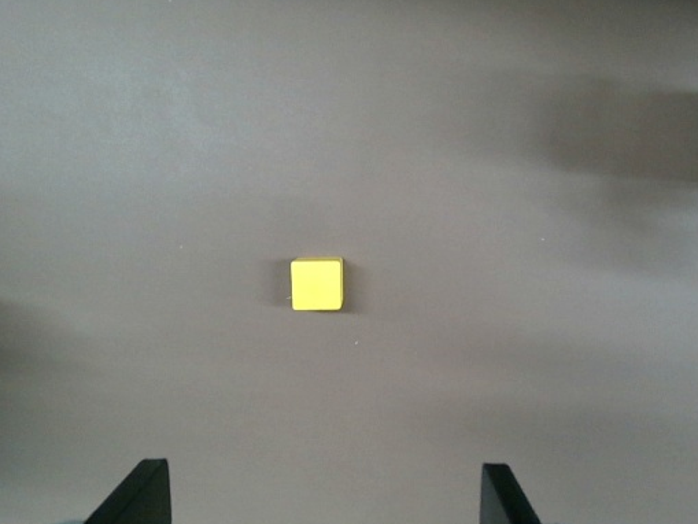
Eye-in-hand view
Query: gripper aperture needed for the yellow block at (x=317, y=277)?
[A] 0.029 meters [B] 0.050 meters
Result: [B] 0.050 meters
